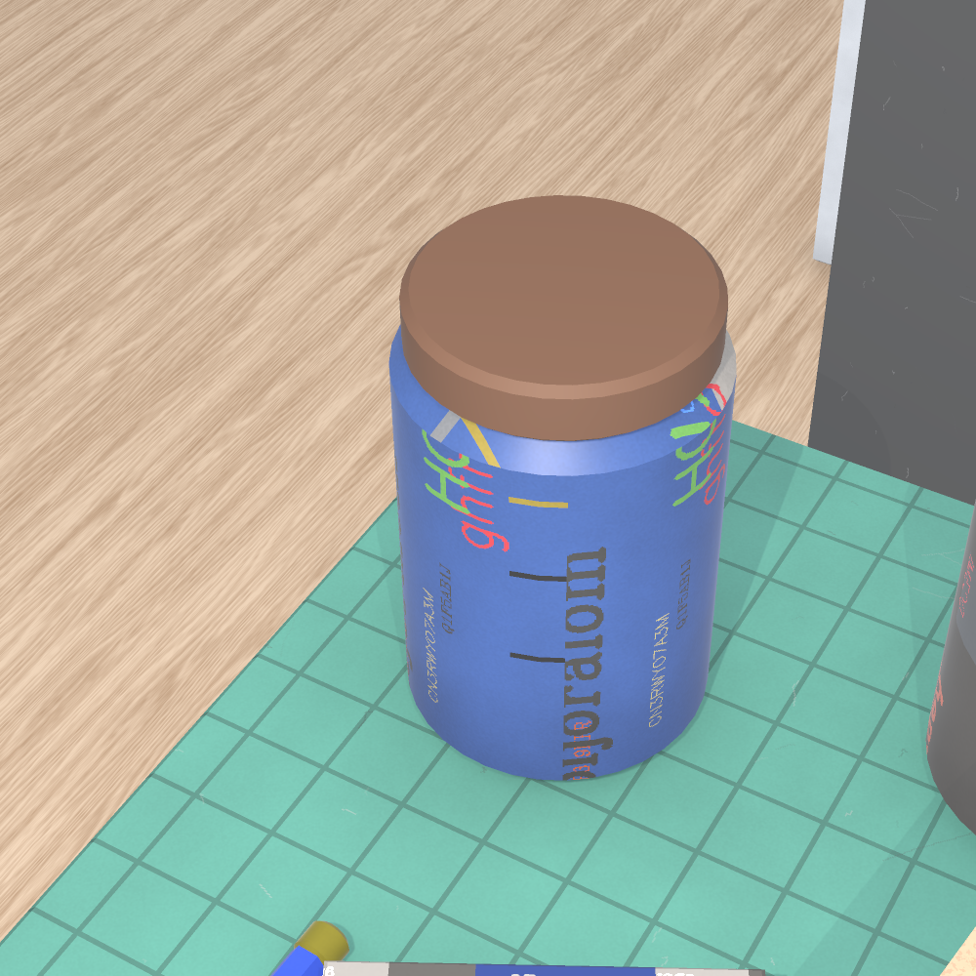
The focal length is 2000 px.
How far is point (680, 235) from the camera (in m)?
0.435
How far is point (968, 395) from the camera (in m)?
0.919
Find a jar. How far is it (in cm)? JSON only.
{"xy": [560, 481], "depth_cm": 41.0}
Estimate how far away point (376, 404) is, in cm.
191.8
